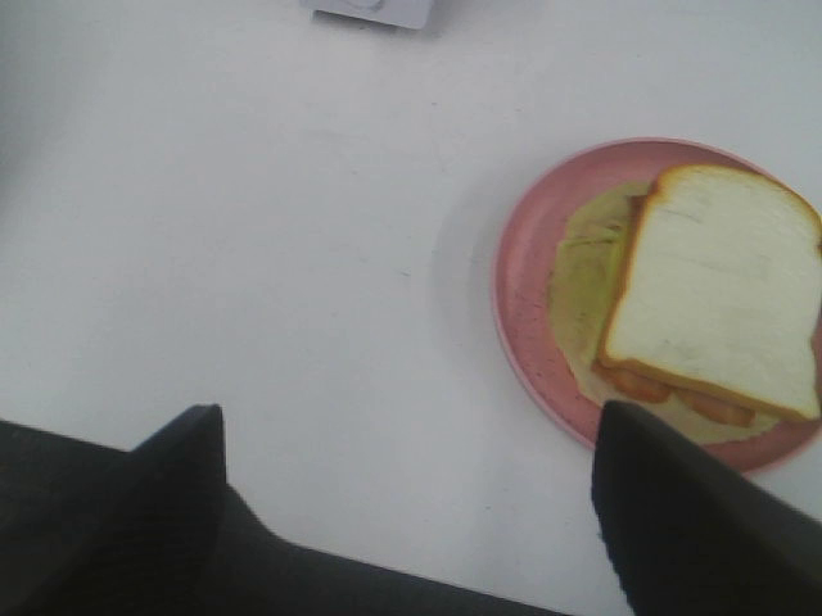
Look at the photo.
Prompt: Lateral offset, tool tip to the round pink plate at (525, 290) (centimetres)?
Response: 7.7 centimetres right

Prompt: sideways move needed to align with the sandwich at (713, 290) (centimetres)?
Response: 16.7 centimetres right

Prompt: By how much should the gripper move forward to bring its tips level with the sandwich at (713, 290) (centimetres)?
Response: 21.7 centimetres

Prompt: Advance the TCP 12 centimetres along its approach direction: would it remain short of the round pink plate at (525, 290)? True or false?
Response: true

